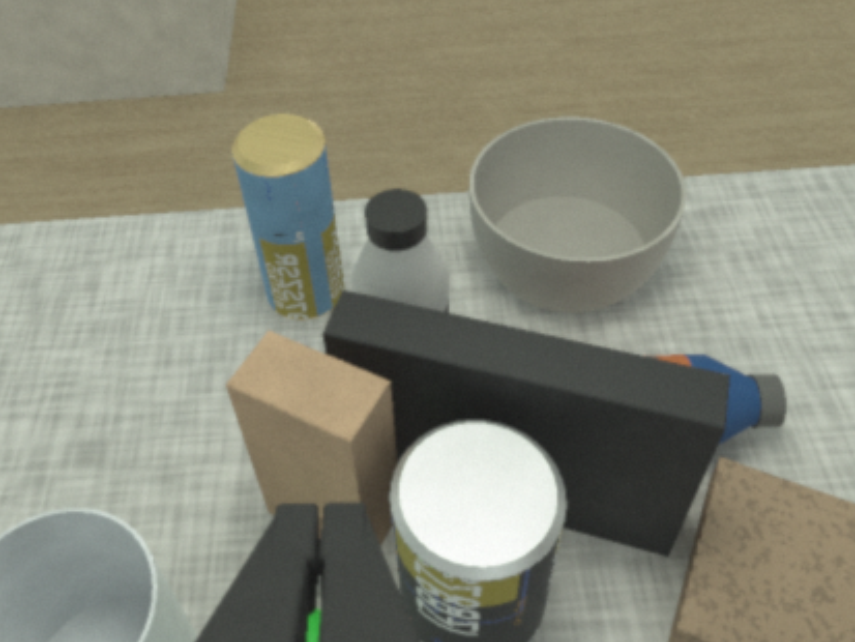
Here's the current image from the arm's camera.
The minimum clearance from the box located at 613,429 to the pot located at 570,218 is 4.1 inches.
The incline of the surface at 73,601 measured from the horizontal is 88 degrees.
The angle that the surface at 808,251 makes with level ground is 0 degrees.
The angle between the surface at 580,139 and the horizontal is 87 degrees.
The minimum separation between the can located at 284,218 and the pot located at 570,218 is 3.4 inches.
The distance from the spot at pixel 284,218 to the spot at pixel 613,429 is 8.7 inches.
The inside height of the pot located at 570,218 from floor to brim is 2.4 inches.
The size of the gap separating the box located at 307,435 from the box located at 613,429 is 0.3 inches.
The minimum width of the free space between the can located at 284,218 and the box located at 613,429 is 3.5 inches.
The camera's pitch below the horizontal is 51 degrees.
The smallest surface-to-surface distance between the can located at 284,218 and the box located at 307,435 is 4.1 inches.
